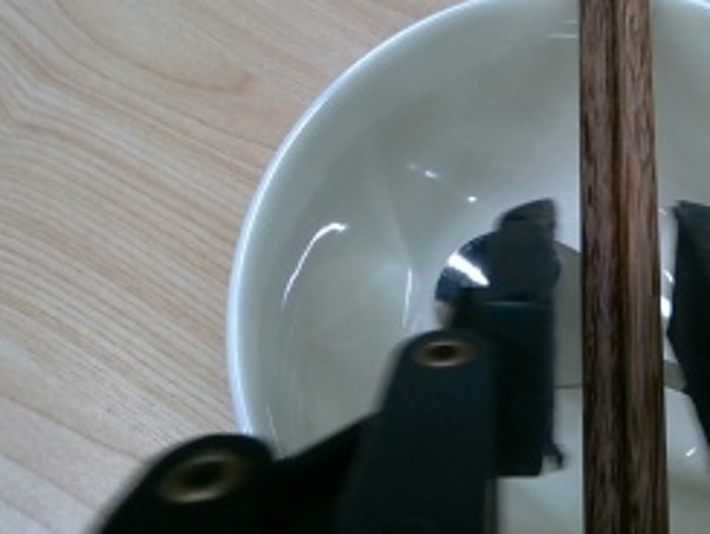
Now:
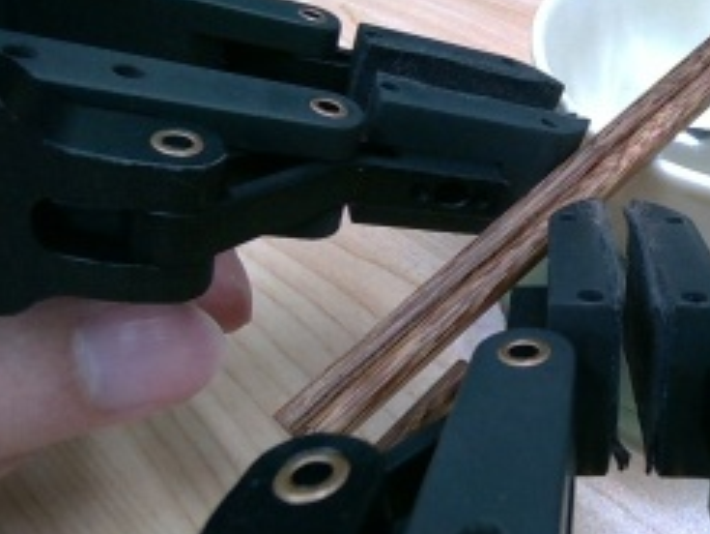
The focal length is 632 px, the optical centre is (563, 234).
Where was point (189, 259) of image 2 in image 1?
moved
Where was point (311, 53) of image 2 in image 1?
moved
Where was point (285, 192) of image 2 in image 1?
moved
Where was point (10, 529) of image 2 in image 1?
out of view
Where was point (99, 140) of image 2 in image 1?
moved
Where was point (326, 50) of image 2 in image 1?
moved
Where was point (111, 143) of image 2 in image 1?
moved
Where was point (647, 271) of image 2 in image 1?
on the gripper
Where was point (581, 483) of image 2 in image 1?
out of view
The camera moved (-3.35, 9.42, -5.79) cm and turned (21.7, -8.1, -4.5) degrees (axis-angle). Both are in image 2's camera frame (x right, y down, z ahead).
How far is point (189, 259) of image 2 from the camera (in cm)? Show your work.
Same point in image 1: it moved, so can't triangulate
Depth by eye ≈ 6.9 cm
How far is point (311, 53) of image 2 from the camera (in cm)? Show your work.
Same point in image 1: it moved, so can't triangulate
Depth by eye ≈ 10.4 cm
